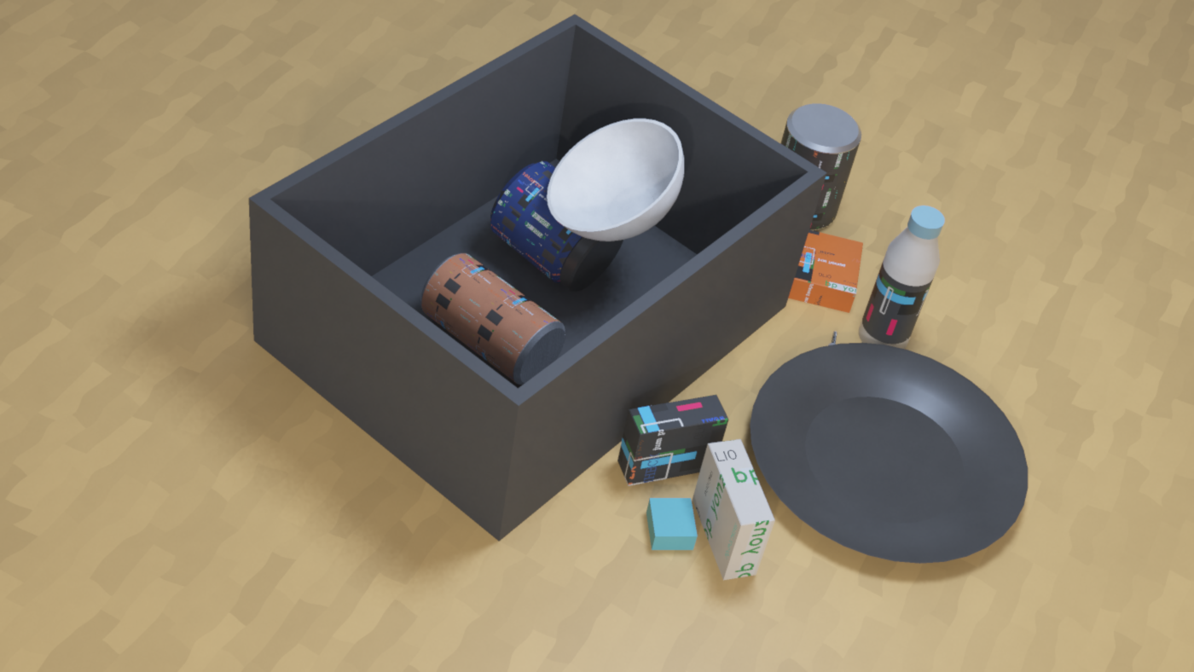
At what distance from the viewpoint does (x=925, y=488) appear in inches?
55.16

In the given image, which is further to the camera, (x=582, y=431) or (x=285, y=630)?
(x=582, y=431)

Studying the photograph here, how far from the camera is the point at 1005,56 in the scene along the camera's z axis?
187.5 centimetres

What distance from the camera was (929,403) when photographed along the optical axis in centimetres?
146.6

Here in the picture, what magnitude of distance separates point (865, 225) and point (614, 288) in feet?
0.948

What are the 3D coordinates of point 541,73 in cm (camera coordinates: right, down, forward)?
(-5.2, -24.9, 152.4)

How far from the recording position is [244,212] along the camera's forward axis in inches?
60.31

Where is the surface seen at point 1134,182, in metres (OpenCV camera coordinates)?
(0.584, -0.167, 1.744)

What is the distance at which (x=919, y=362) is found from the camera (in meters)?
1.486

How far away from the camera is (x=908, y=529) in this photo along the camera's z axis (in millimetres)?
1364

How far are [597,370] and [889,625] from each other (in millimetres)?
316

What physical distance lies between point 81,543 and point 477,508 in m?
0.310

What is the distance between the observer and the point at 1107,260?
5.407 feet

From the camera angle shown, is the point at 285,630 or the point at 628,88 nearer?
the point at 285,630

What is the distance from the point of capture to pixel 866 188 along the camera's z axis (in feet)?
5.505

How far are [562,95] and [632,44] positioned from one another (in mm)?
248
